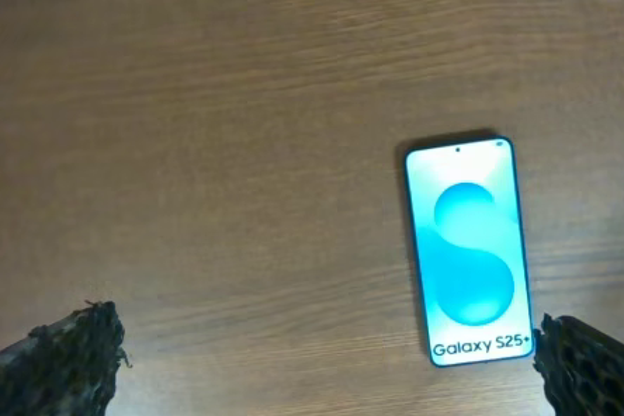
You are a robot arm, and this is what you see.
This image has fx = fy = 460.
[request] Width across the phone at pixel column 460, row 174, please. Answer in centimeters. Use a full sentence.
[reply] From the image, the width of the phone at pixel column 460, row 174 is estimated at 7.3 cm.
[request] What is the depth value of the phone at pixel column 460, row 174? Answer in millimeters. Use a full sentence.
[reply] Seen from the camera, the phone at pixel column 460, row 174 lies at a depth of 314 mm.
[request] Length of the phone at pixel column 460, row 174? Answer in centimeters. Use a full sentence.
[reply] The estimate for the length of the phone at pixel column 460, row 174 is 15.6 cm.
